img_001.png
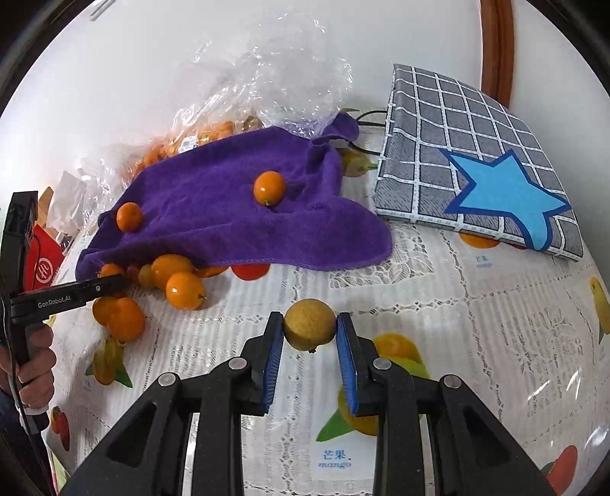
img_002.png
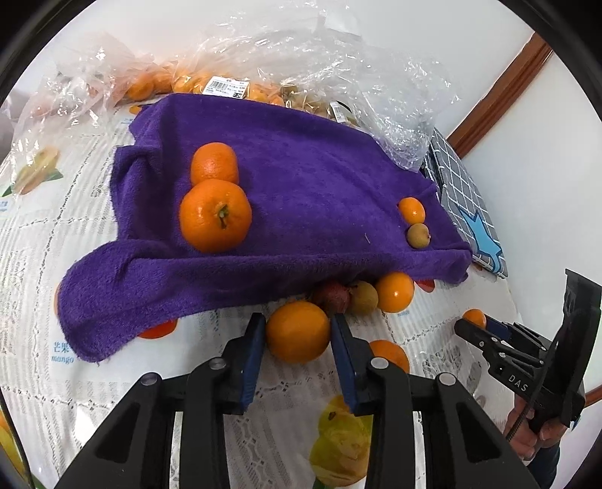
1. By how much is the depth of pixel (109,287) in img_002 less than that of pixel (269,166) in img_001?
20.6 cm
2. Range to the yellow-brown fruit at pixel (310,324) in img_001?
10.3 cm
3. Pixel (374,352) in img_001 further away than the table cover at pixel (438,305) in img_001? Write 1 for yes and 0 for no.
0
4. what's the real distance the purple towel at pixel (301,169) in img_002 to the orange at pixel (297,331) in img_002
17.2 cm
